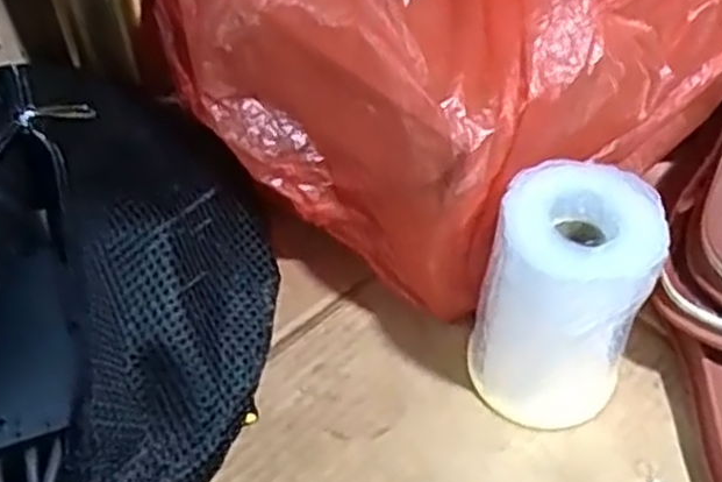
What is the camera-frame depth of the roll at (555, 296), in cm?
35.4
